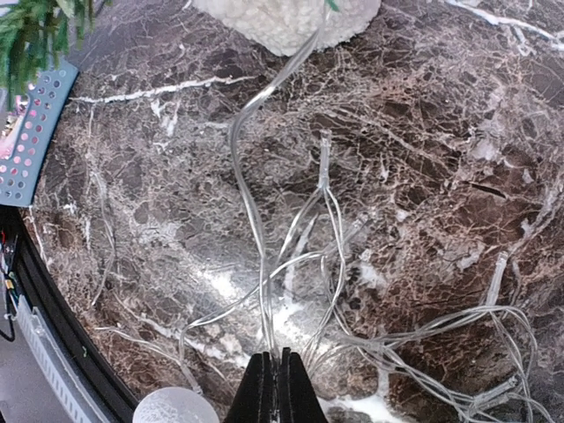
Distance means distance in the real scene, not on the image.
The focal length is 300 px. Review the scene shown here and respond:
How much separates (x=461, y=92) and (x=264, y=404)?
0.507ft

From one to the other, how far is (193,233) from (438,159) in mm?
141

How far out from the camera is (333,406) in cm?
12.7

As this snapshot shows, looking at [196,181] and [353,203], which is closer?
[353,203]

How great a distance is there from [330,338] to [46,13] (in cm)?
18.3

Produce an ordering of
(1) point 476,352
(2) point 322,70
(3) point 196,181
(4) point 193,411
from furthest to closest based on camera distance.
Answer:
(3) point 196,181 > (2) point 322,70 > (4) point 193,411 > (1) point 476,352

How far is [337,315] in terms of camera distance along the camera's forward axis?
134 mm

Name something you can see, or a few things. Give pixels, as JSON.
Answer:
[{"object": "clear light-string wire", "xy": [250, 204]}]

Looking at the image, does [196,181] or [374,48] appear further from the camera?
[196,181]

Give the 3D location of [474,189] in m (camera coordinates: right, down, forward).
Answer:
(0.090, -0.010, 0.115)

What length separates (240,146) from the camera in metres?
0.171

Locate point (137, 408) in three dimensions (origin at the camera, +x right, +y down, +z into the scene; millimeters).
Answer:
(-77, 111, 134)

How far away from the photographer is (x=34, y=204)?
30.4cm

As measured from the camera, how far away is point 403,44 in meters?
0.137

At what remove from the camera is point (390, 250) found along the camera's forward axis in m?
0.129

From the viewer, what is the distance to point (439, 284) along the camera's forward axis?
0.383ft

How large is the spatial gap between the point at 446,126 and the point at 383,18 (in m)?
0.077

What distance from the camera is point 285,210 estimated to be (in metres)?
0.154
